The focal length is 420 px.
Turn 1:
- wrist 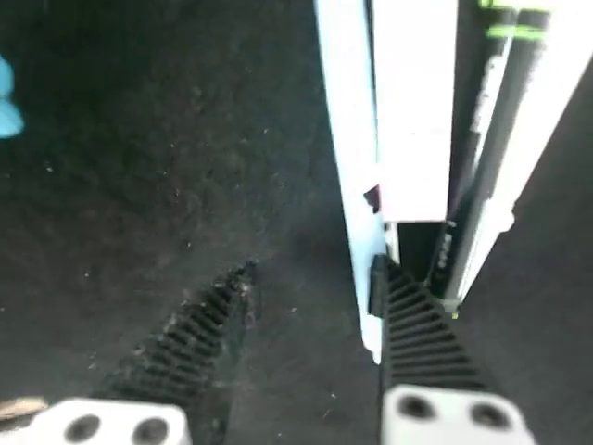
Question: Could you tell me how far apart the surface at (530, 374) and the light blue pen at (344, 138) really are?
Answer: Just about 0.119 m.

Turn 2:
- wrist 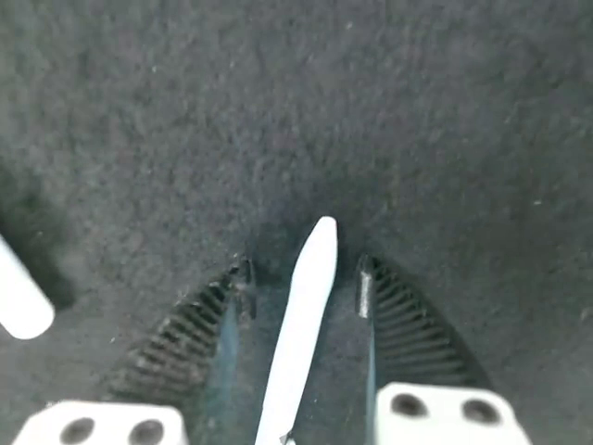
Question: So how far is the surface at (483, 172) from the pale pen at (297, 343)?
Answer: Just about 0.071 m.

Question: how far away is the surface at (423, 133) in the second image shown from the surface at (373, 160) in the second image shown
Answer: roughly 0.014 m

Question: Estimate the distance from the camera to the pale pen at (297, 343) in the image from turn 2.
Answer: Maybe 0.127 m.

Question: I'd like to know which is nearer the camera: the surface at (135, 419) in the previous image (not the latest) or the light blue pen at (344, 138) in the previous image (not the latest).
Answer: The surface at (135, 419) in the previous image (not the latest), I think.

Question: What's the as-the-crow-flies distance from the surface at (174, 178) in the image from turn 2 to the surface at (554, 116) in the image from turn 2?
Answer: Somewhere around 0.097 m.

